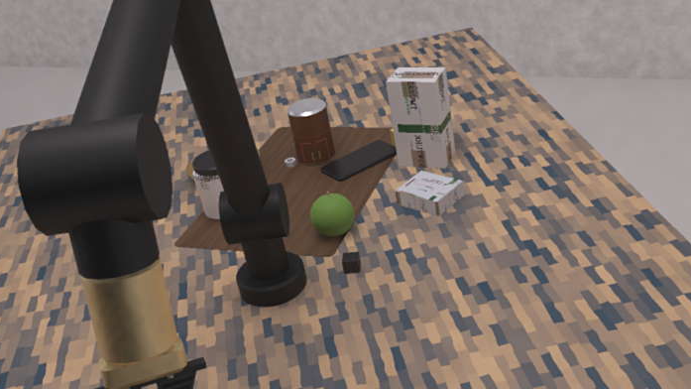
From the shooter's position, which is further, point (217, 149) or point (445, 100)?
point (445, 100)

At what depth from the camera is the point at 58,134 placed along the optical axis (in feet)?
1.95

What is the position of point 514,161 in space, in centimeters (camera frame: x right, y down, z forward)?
(29.8, -5.9, 148.7)

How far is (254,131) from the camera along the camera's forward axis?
70.34 inches

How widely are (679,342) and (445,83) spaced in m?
0.63

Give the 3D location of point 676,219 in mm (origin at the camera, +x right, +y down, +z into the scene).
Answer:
(1096, 84, 2780)

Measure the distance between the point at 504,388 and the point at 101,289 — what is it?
0.56 meters

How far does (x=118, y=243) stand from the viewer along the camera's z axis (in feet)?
1.98

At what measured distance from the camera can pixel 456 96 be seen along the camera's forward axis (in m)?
1.77

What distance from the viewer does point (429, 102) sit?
144.8 cm

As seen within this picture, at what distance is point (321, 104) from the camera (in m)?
1.57

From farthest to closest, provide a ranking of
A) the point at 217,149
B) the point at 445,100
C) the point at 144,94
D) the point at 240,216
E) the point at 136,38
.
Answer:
the point at 445,100 > the point at 240,216 > the point at 217,149 > the point at 136,38 > the point at 144,94

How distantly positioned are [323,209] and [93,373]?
41.9cm

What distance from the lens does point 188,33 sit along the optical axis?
964mm

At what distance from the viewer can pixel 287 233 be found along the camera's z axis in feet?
3.97

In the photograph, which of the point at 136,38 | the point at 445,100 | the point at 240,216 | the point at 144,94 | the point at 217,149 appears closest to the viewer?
the point at 144,94

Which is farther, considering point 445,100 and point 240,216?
point 445,100

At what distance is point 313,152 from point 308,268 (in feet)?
1.11

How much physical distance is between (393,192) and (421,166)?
0.09 meters

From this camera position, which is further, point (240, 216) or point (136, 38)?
point (240, 216)

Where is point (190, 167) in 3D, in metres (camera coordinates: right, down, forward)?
(-0.297, -0.052, 1.622)

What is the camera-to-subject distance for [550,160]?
4.818ft

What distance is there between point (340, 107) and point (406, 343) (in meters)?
0.81
